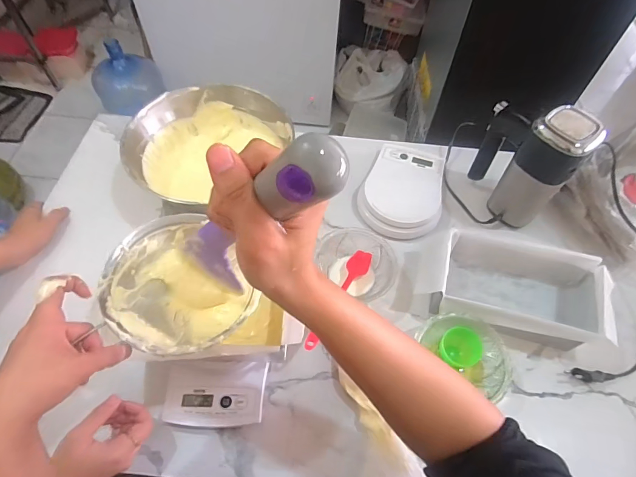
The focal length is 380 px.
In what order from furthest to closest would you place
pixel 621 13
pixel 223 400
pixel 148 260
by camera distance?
pixel 621 13 > pixel 223 400 > pixel 148 260

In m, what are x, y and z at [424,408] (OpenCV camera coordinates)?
(0.078, 0.125, 0.277)

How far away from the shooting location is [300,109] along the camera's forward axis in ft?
5.897

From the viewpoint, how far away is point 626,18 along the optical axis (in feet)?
3.817

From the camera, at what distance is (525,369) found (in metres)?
0.515

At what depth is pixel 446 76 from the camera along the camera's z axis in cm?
135.5

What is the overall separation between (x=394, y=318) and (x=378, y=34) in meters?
1.745

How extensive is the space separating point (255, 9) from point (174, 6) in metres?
0.309

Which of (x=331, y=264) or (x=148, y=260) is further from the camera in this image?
(x=331, y=264)

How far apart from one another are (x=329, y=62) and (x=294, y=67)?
0.152 meters

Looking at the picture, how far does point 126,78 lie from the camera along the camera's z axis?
1502 mm

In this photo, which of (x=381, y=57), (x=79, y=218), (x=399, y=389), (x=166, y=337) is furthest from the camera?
(x=381, y=57)

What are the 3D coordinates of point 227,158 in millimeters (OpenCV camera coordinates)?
(-45, -39, 194)

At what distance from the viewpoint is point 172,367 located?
49.8 cm

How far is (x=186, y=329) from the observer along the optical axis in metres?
0.391

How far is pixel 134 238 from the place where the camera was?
1.342 ft

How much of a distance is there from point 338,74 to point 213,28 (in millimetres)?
636

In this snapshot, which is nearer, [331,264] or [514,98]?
[331,264]

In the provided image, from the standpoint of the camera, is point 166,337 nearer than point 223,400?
Yes

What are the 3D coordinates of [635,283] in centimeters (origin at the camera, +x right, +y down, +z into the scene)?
(47.6, 6.9, 56.9)

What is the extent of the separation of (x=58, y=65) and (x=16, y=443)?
7.350ft

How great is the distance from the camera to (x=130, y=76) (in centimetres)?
151.7

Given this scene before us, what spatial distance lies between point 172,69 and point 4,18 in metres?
1.074
